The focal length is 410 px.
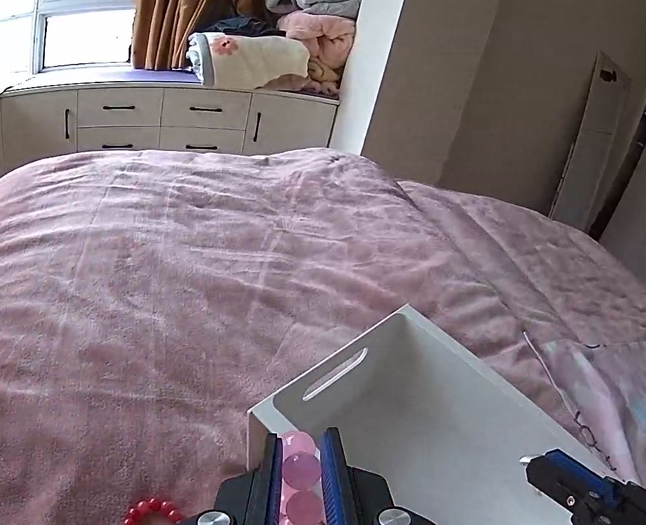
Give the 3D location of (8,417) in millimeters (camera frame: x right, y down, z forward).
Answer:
(-275, 121, 257)

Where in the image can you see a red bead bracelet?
[152, 518]

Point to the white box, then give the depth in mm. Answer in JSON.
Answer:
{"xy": [422, 435], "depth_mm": 370}

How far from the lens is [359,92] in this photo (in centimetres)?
150.9

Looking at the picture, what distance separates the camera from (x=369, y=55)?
142.9 centimetres

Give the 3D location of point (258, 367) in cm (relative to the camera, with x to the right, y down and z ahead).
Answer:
(-6.5, 10.4, 39.2)

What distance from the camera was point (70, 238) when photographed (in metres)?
0.481

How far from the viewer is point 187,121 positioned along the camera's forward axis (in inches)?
60.38

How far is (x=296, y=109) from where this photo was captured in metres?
1.650

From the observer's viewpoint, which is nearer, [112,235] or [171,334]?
[171,334]

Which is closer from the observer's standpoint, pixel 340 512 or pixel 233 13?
pixel 340 512

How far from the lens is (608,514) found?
0.427 feet

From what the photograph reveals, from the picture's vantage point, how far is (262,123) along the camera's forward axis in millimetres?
1643

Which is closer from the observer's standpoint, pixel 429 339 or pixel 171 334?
pixel 429 339

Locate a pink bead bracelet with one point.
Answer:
(300, 501)

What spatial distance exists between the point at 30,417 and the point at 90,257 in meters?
0.244

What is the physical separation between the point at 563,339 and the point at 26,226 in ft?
2.762

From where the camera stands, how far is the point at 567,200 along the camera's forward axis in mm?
1992

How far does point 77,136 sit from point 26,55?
0.898 metres

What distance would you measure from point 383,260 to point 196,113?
1.288m
